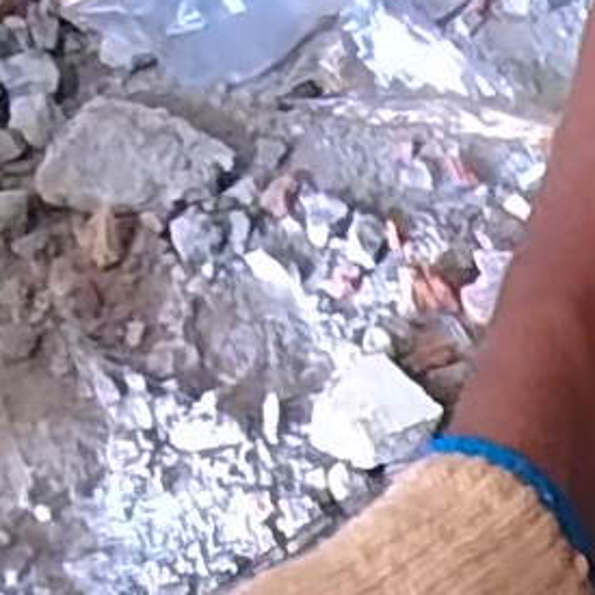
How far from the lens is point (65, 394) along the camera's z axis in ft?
2.02

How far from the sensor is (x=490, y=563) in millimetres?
257

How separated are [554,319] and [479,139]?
422mm

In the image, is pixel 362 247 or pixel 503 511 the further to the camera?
pixel 362 247

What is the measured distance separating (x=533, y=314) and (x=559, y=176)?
6.4 cm

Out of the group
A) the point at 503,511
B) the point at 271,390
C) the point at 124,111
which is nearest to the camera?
the point at 503,511

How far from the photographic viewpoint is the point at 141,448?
586mm

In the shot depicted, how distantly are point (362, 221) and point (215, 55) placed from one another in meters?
0.16

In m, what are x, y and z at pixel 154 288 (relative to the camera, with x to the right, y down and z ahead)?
(-0.074, -0.005, 0.656)

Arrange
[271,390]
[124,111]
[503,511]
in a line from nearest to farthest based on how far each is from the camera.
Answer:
[503,511]
[271,390]
[124,111]

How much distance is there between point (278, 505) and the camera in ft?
1.85

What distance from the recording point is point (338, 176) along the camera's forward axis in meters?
0.71

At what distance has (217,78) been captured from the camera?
75.8cm

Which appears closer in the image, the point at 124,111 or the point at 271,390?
the point at 271,390

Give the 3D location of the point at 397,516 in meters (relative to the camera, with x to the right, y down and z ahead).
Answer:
(0.022, 0.047, 0.270)

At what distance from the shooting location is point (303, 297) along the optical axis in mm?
655

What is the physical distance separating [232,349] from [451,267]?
12.7 cm

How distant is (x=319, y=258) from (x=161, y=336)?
3.79 inches

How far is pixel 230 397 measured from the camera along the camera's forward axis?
601 millimetres

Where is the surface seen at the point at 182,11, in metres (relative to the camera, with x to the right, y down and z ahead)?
(-0.068, -0.170, 0.731)

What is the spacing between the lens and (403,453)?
1.873ft

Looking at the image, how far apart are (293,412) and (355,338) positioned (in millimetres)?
58
